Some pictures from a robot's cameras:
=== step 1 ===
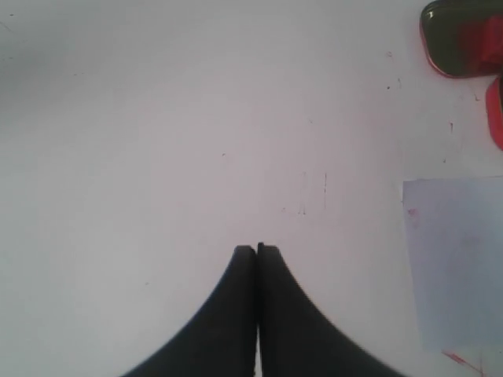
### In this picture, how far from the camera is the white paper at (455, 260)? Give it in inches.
13.1 inches

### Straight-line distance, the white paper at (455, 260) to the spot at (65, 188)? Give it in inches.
13.8 inches

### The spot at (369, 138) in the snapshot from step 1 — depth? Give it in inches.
14.4 inches

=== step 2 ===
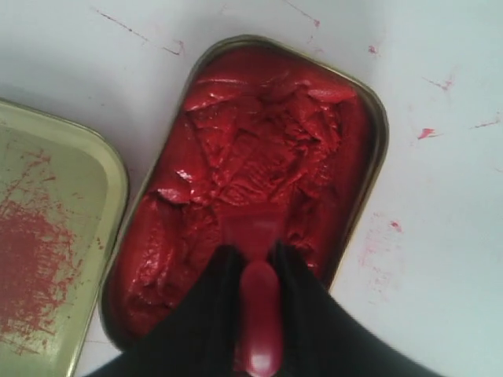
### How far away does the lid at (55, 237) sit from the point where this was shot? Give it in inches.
6.6 inches

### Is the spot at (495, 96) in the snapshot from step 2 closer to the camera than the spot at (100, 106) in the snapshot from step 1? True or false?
true

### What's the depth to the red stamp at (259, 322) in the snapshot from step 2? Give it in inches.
3.8 inches

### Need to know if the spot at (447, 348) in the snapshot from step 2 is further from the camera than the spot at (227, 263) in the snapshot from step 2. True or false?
true

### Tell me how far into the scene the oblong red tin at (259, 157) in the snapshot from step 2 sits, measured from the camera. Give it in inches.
6.7 inches

